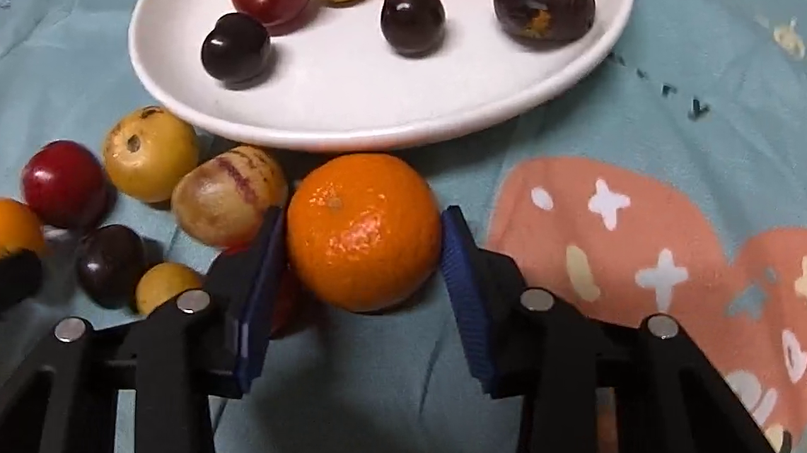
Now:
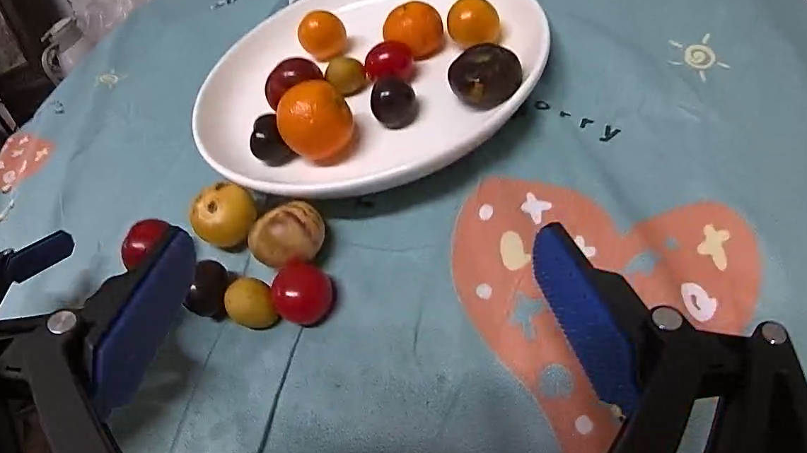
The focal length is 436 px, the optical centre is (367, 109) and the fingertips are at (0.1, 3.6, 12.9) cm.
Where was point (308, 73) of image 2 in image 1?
out of view
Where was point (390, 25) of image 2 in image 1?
out of view
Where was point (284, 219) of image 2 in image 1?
[217, 173]
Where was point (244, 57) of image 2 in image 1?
out of view
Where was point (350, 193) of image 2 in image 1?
[334, 148]
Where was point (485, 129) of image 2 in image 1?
[562, 80]
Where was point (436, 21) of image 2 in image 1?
out of view
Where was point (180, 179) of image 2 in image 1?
[113, 93]
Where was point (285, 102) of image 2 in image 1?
[255, 1]
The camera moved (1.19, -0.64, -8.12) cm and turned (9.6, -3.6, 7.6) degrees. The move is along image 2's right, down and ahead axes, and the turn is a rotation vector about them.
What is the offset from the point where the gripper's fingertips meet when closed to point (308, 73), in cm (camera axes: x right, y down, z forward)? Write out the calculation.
Same point in image 1: out of view, so can't triangulate
Depth by eye ≈ 28.5 cm
Right of the camera = (x - centre x) × depth / focal length = (308 - 367) × 28.5 / 436 = -3.9 cm
Down from the camera = (y - centre y) × depth / focal length = (73 - 109) × 28.5 / 436 = -2.4 cm
From the fingertips = (right, down, depth) - fingertips = (-3.9, -2.4, 28.5) - (0.1, 3.6, 12.9) = (-4.0, -6.0, 15.6) cm
Is that point where the fingertips would close? no
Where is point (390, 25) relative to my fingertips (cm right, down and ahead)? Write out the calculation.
Same point in image 1: out of view, so can't triangulate
Depth by eye ≈ 31.1 cm
Right of the camera = (x - centre x) × depth / focal length = (390 - 367) × 31.1 / 436 = 1.6 cm
Down from the camera = (y - centre y) × depth / focal length = (25 - 109) × 31.1 / 436 = -6.0 cm
From the fingertips = (right, down, depth) - fingertips = (1.6, -6.0, 31.1) - (0.1, 3.6, 12.9) = (1.5, -9.6, 18.2) cm
Is that point where the fingertips would close? no
